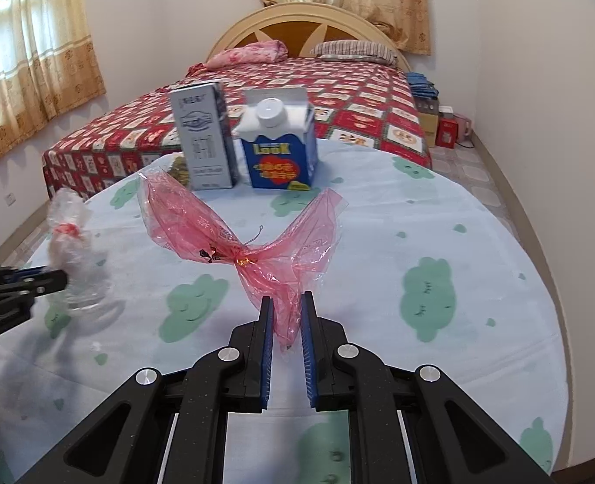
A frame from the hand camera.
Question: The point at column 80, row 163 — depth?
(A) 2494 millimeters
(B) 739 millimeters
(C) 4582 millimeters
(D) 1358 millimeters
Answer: (B)

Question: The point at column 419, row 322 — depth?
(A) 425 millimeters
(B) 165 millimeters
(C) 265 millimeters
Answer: (B)

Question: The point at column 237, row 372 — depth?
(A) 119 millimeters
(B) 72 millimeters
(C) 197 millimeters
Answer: (B)

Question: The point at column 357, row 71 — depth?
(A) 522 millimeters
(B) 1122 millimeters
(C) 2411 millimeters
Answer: (B)

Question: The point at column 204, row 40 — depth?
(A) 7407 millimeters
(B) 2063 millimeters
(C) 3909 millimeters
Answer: (B)

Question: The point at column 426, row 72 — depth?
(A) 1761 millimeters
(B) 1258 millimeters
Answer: (A)

